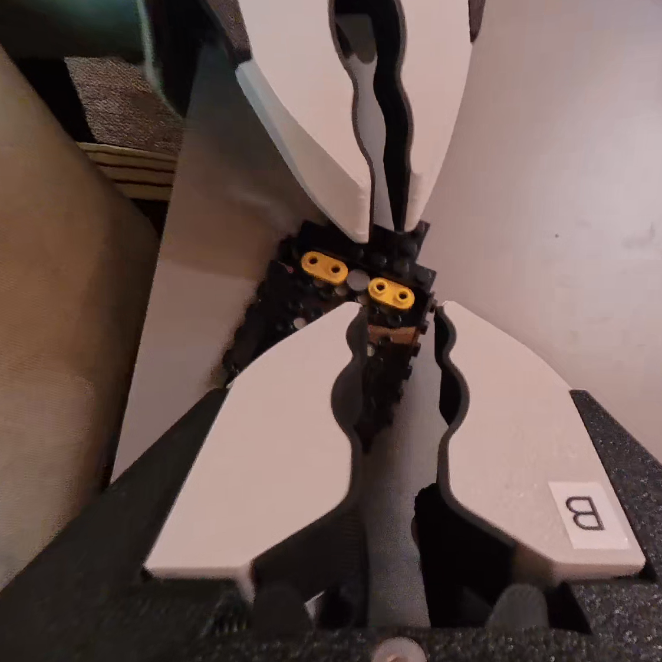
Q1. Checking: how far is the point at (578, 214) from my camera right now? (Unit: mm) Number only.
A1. 169

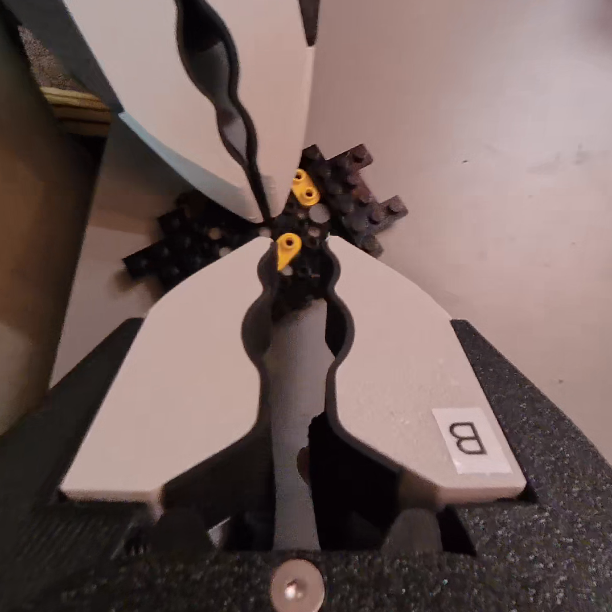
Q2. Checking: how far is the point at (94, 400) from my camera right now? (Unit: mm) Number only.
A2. 78

